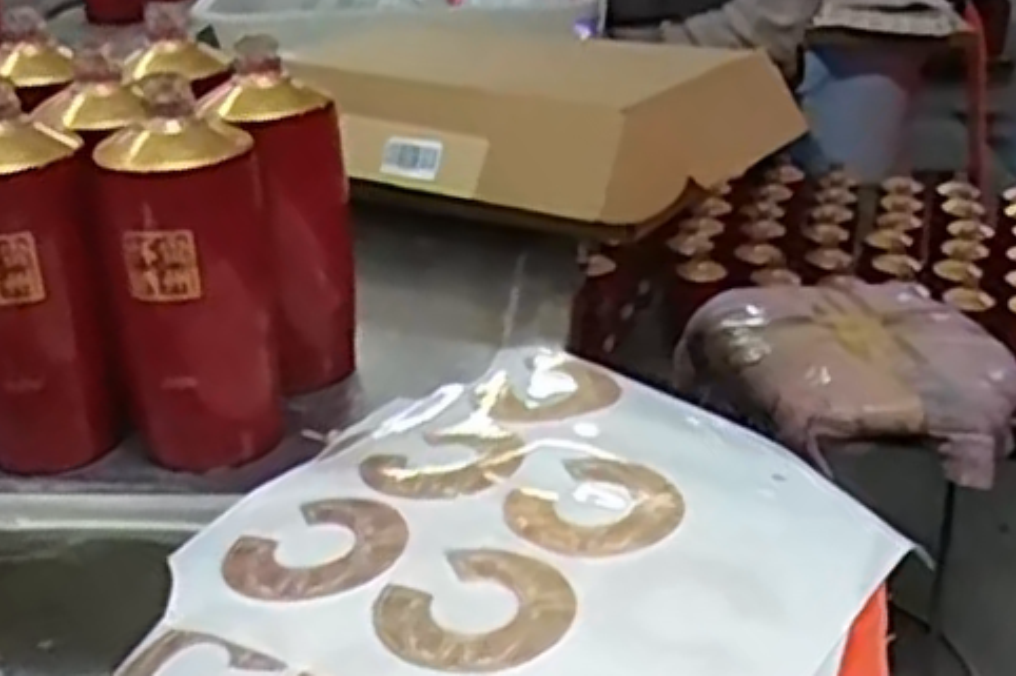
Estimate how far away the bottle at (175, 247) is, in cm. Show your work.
Endpoints: (159, 72), (215, 470)
Real size: about 21.1 cm
Size in pixels = sqrt((215 - 159)^2 + (470 - 72)^2) = 402 px
Focal length: about 1320 px
Distance from the camera = focal length * real size / size in pixels = 1320 * 21.1 / 402 = 69.3 cm
